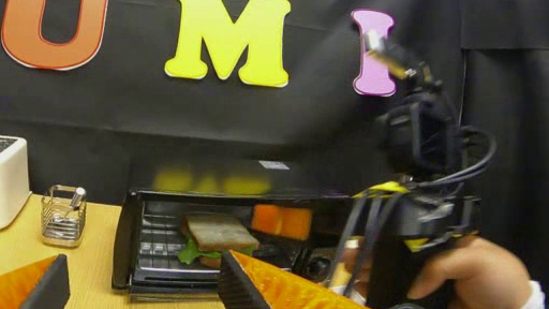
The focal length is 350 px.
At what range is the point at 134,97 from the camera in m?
0.746

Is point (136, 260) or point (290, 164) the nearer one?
point (136, 260)

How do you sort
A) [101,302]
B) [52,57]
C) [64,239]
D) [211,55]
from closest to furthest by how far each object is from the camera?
[101,302] → [64,239] → [52,57] → [211,55]

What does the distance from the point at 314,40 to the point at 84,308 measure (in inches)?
35.18

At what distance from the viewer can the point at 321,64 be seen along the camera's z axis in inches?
36.45

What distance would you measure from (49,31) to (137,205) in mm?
585

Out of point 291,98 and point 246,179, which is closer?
point 246,179

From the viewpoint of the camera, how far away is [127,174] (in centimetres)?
76.7

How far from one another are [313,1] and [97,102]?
26.96 inches

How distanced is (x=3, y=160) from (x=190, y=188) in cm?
32.0

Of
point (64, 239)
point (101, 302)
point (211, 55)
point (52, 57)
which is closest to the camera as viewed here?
point (101, 302)

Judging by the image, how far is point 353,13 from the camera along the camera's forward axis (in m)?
0.937

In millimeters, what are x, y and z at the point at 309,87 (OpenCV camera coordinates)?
(100, -200, 918)

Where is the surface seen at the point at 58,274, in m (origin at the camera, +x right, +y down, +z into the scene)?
(-0.084, 0.061, 0.115)

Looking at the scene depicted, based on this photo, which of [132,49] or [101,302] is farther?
[132,49]

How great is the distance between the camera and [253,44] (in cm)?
85.5

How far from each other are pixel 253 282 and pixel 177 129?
717 millimetres

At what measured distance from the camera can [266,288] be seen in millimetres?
126

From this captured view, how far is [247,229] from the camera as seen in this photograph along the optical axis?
53.8 centimetres

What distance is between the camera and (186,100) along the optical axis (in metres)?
0.799

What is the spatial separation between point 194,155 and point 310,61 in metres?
0.427

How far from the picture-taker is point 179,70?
2.583 ft

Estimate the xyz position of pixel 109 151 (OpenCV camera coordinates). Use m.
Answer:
(-0.384, -0.002, 0.739)
